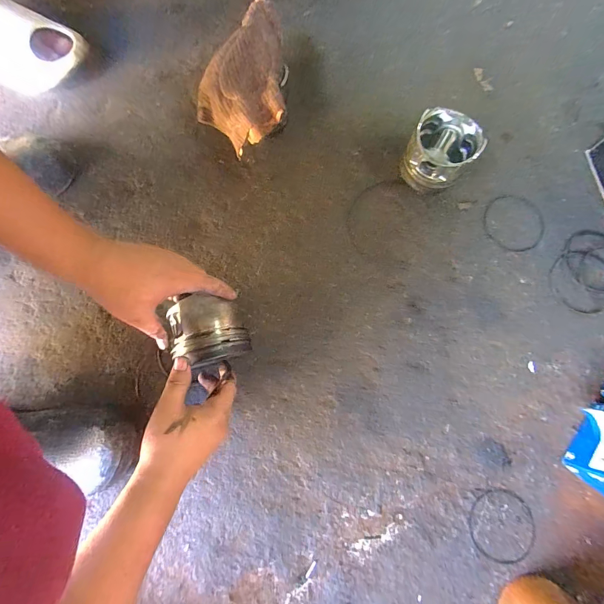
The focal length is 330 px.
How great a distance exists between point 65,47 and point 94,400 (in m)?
0.571

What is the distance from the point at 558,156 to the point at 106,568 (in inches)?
31.03

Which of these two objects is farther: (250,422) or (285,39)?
(285,39)

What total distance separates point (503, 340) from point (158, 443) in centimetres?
47.3

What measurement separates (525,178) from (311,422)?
515 mm

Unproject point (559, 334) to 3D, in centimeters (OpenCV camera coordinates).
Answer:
(37.9, 4.7, 49.1)

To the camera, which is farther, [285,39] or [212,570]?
[285,39]

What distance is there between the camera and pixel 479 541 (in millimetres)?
440

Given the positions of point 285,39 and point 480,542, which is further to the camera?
point 285,39

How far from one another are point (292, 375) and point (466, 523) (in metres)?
0.302

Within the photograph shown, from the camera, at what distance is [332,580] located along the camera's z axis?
0.428m

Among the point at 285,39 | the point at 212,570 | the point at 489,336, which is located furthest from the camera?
the point at 285,39

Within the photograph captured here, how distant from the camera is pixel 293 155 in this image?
0.556 metres

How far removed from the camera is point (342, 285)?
0.502 metres

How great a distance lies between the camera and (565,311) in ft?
1.632

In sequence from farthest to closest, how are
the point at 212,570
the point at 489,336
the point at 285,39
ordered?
1. the point at 285,39
2. the point at 489,336
3. the point at 212,570

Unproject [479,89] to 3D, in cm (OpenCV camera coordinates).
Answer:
(30.8, -36.8, 58.0)

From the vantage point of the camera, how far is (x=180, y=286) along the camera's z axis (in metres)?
0.368

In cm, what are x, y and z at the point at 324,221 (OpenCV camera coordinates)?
(3.5, -12.6, 52.1)

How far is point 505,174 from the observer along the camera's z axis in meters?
0.546

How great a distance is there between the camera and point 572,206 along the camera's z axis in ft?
1.747

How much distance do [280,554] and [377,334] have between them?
1.040 feet

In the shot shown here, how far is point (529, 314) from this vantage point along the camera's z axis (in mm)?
498
